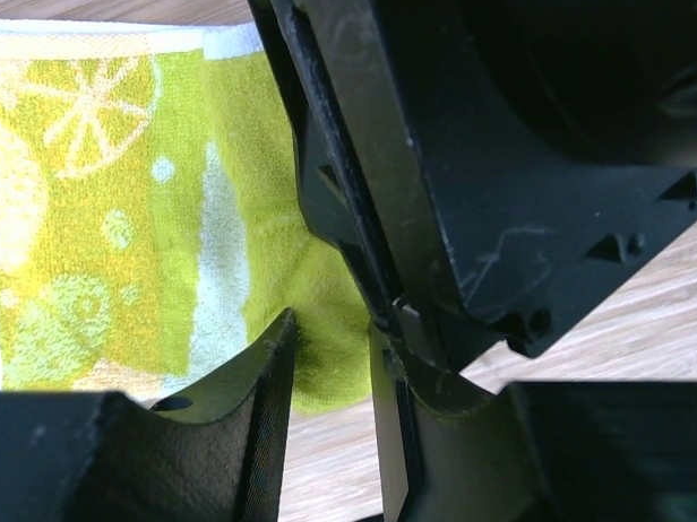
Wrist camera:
What's the depth to pixel (x=94, y=72) (inches)?
=> 5.9
What distance separates pixel (x=86, y=220) from pixel (x=77, y=302) (inches)?
=> 1.3
Pixel (x=145, y=175) from pixel (x=211, y=22), distance (inches)?
=> 2.2
Given pixel (x=86, y=220) and pixel (x=418, y=358), return the one closer to the camera.
=> pixel (x=418, y=358)
Can you tell how far pixel (x=77, y=302) is from the camera (inches)?
=> 6.6
